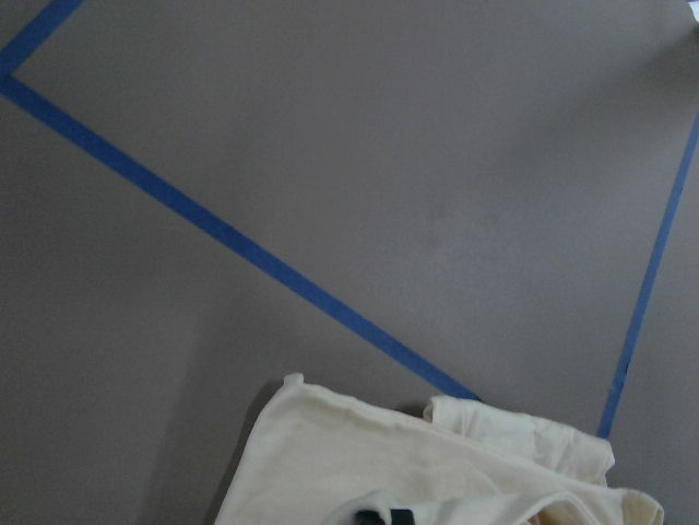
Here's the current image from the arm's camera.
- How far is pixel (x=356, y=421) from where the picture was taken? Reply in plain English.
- In this image, the depth of pixel (x=356, y=421) is roughly 26.0 cm.
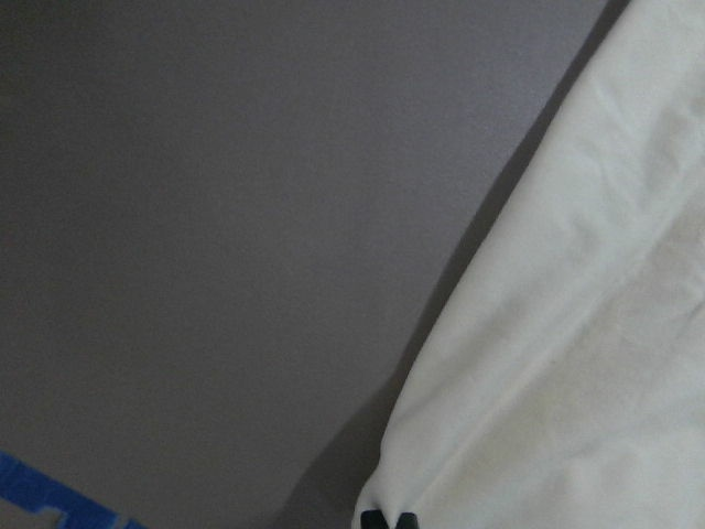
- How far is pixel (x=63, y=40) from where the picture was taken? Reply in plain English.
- In this image, the depth of pixel (x=63, y=40) is roughly 13.4 cm.
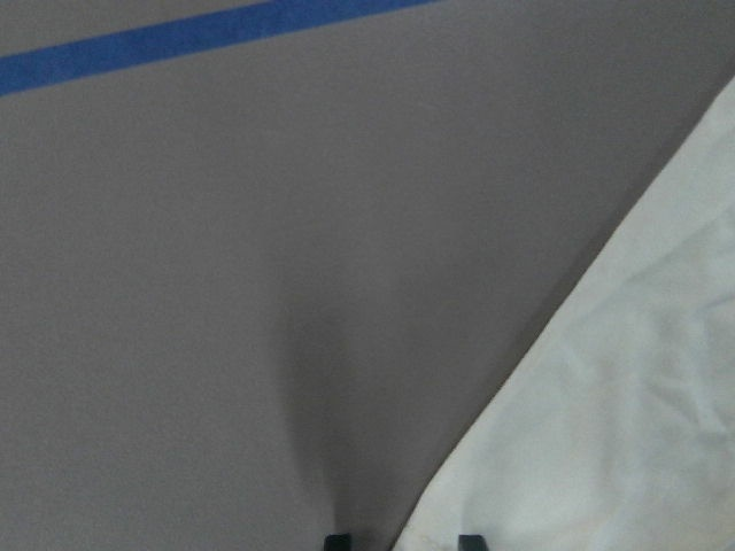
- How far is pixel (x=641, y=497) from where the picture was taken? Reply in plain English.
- In this image, the depth of pixel (x=641, y=497) is roughly 16.8 cm.
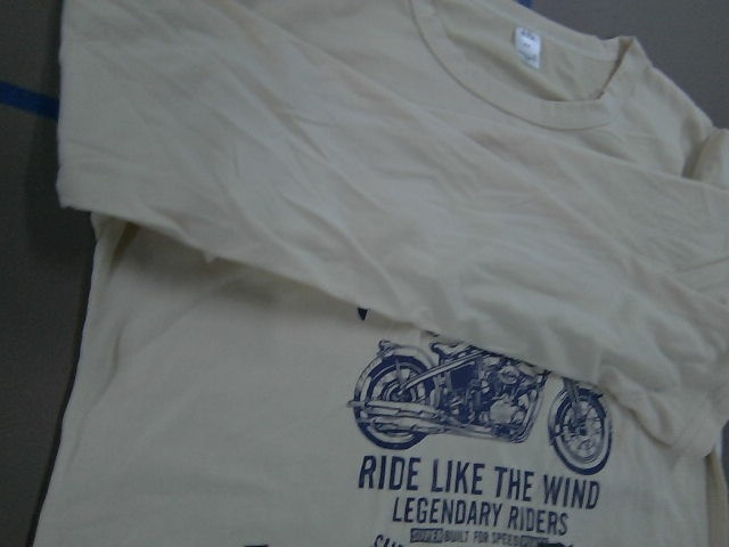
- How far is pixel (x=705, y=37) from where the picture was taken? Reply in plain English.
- In this image, the depth of pixel (x=705, y=37) is roughly 42.5 cm.
